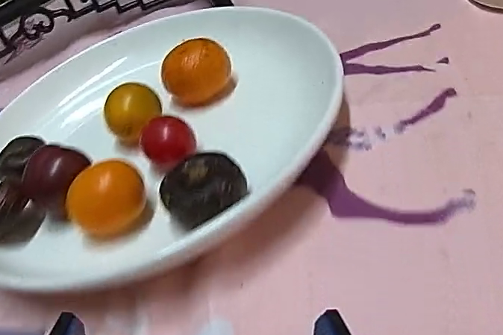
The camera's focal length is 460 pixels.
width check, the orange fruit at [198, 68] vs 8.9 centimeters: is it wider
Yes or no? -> No
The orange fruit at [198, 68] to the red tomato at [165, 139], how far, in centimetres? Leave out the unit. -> 6
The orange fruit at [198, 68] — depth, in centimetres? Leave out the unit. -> 27
